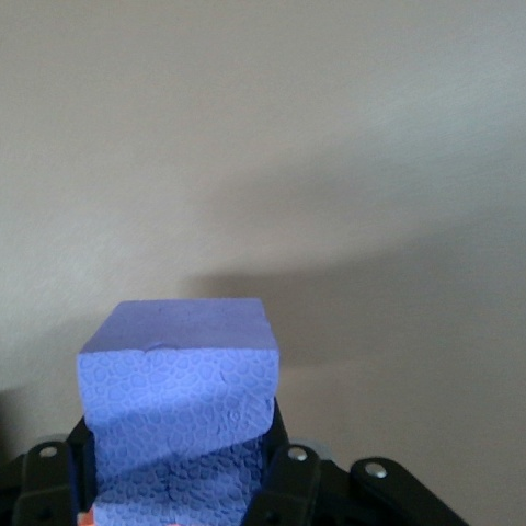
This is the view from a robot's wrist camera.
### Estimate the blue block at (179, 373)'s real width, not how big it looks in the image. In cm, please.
Somewhere near 5.9 cm.

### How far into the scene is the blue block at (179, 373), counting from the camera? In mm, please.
That's 121 mm.

